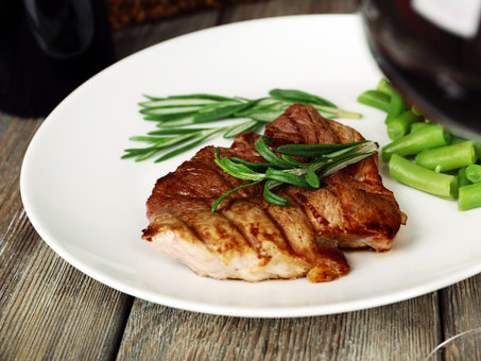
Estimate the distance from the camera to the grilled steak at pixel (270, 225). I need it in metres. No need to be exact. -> 0.50
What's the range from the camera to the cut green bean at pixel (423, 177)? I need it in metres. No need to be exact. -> 0.55
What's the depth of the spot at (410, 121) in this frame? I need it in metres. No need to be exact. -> 0.60
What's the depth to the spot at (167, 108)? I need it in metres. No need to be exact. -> 0.63
